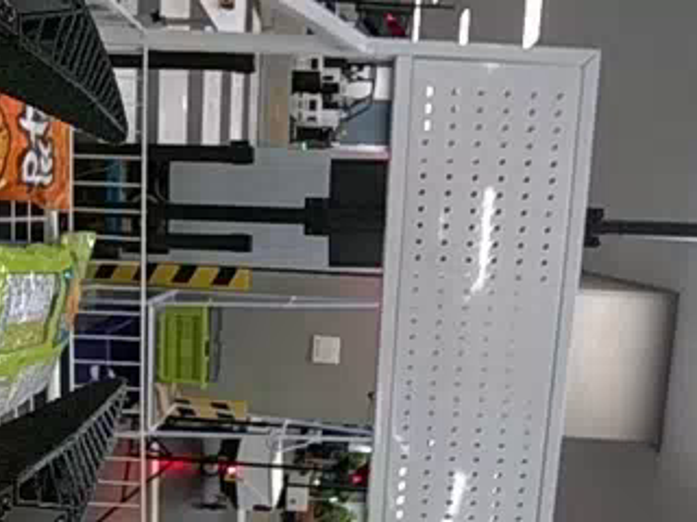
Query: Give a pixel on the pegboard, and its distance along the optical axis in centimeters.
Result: column 484, row 244, 47 centimeters
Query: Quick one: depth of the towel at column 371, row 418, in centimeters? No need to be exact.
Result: towel not visible
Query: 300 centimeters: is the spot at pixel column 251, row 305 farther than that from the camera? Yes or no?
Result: no
